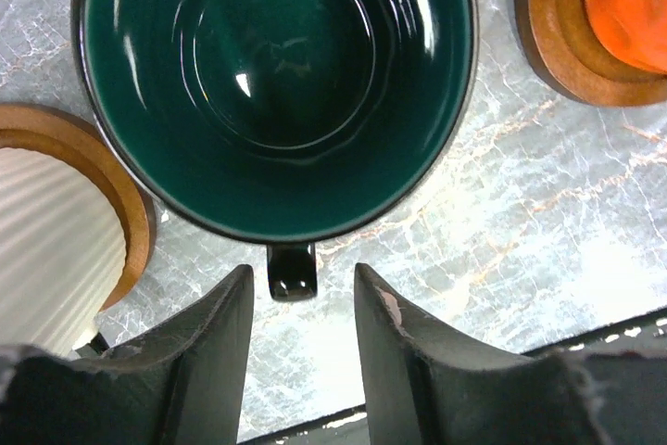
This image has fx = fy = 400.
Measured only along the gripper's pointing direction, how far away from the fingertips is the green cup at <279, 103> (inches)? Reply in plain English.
Looking down the gripper's axis, the fingertips are behind the green cup at <279, 103> by 2.2 in.
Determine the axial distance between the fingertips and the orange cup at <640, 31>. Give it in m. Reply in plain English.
The approach-axis offset between the TCP and the orange cup at <640, 31> is 0.058 m.
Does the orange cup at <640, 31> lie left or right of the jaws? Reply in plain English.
Compared with the jaws, the orange cup at <640, 31> is off to the right.
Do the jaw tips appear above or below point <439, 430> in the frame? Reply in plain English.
In the frame, the jaw tips are above point <439, 430>.
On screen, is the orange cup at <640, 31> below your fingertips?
No.
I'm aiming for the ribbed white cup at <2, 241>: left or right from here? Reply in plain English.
Aligning the TCP with the ribbed white cup at <2, 241> requires a shift to the left.
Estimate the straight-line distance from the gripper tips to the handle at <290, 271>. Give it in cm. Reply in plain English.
The handle at <290, 271> sits 2.1 cm from the gripper's fingertips.
